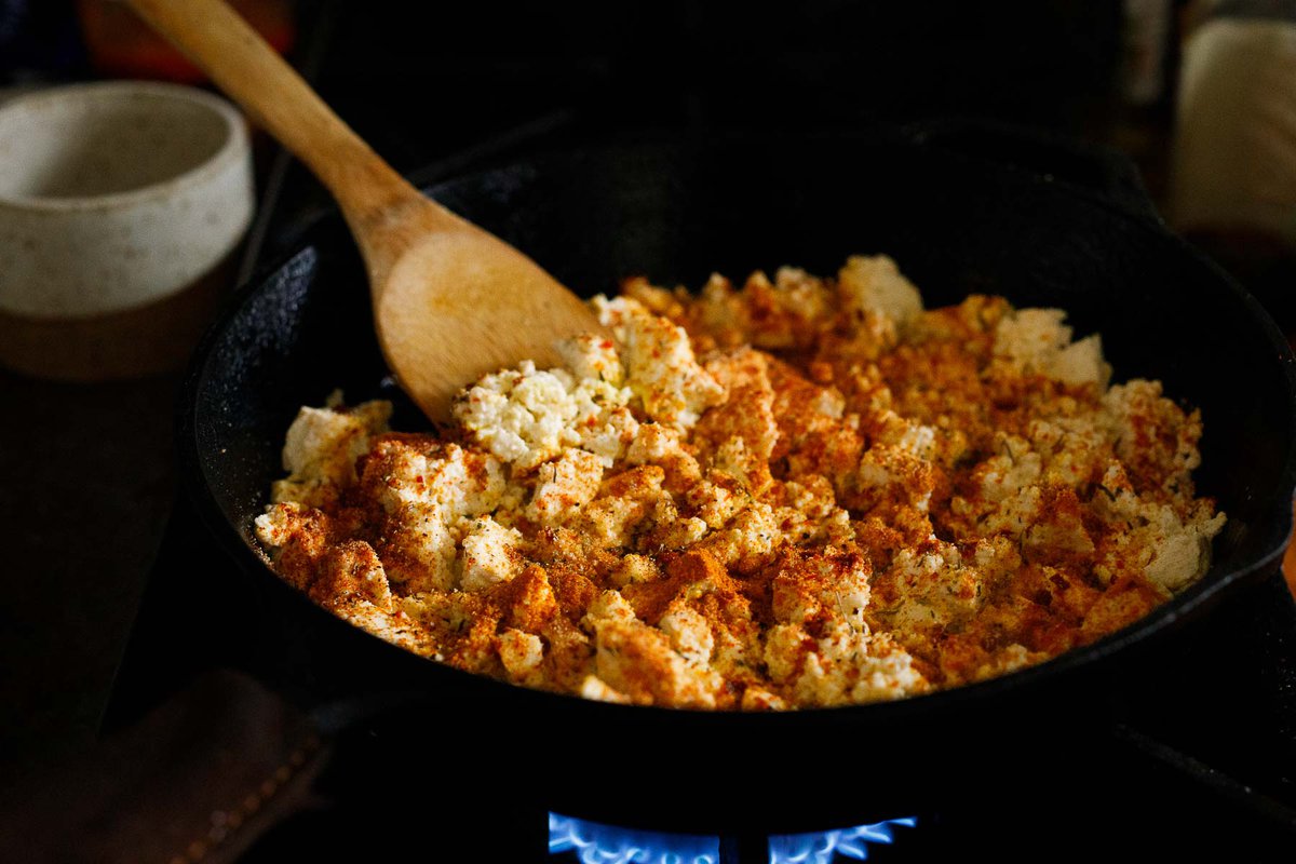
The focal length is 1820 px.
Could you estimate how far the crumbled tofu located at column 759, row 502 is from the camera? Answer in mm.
around 454 millimeters
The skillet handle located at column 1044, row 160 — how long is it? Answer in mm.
around 79 millimeters
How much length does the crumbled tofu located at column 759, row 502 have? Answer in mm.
around 234 millimeters
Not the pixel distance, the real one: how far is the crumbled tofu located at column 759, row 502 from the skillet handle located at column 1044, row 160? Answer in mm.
around 197 millimeters
